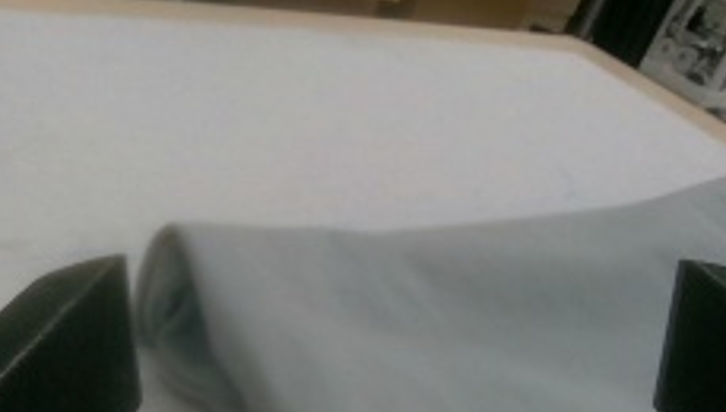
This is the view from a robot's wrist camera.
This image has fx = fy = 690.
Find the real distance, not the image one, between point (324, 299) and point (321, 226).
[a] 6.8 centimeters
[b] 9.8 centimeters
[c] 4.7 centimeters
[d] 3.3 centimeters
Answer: c
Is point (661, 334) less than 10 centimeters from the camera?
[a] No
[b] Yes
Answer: a
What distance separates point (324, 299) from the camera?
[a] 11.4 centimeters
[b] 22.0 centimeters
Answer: b
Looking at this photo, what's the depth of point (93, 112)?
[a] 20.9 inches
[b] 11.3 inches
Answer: b
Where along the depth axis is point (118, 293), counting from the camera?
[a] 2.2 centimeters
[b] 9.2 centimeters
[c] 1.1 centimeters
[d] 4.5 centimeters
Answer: b
